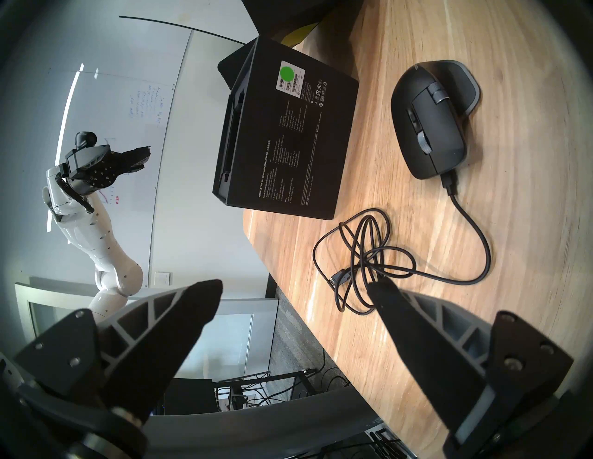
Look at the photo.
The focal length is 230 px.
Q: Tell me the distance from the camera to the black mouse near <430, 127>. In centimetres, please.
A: 16.6 cm.
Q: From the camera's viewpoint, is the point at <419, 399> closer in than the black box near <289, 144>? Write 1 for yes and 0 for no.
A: 1
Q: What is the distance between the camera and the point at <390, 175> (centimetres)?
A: 24.4 cm.
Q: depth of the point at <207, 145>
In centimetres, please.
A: 193.5 cm.
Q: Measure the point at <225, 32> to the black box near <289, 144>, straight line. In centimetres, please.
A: 206.7 cm.
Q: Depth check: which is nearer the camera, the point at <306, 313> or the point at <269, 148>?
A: The point at <269, 148>.
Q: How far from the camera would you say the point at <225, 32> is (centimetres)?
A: 162.1 cm.
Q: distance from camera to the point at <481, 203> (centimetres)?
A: 15.6 cm.
